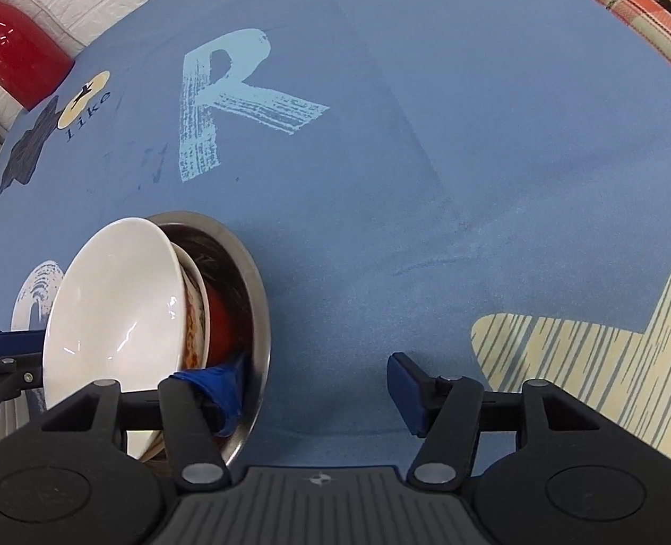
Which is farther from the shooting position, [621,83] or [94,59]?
[94,59]

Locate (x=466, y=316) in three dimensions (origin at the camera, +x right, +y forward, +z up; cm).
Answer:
(5.8, 17.0, -2.0)

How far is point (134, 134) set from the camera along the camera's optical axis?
32.9 centimetres

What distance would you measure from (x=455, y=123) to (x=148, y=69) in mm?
371

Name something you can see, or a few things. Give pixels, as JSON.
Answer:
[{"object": "patterned bowl", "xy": [192, 323]}]

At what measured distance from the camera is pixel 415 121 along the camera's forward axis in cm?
22.1

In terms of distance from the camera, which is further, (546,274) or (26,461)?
(546,274)

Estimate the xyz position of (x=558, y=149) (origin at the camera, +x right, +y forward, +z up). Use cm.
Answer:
(12.1, 18.3, 6.6)

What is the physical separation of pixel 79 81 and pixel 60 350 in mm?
570

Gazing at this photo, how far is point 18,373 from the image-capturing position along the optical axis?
0.151m

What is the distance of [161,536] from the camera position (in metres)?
0.042

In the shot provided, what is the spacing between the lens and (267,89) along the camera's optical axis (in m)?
0.281

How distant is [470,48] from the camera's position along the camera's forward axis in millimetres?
233

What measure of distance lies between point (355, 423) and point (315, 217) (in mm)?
111

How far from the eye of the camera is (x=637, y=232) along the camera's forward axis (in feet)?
0.503

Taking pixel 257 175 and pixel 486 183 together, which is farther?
pixel 257 175

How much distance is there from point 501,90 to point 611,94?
7.4cm

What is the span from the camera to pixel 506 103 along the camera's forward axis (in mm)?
206
